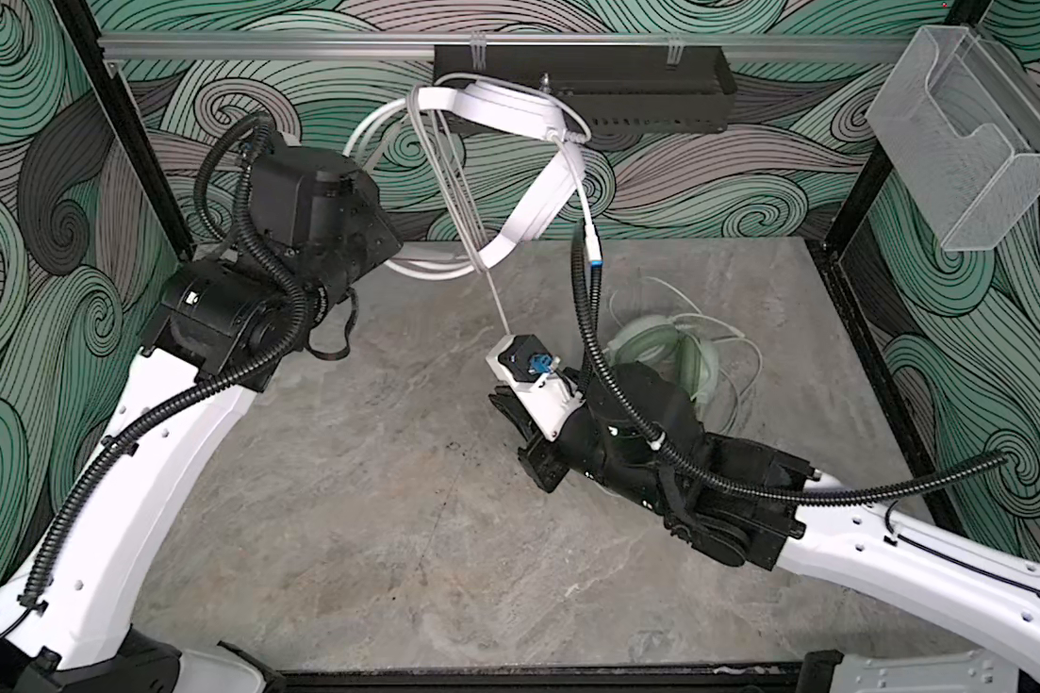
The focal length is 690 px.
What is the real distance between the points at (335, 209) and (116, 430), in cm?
19.2
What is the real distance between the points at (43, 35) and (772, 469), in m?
0.999
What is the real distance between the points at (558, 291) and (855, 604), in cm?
61.3
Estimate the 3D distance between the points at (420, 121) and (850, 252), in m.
1.004
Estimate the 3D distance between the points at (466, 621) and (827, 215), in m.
0.957
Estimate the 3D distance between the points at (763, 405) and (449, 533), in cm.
50.5
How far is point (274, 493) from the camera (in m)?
0.939
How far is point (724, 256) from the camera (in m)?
1.251
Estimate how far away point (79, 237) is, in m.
0.976
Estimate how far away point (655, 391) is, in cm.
49.5
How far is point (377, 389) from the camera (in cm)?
104.8
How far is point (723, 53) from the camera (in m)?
0.958
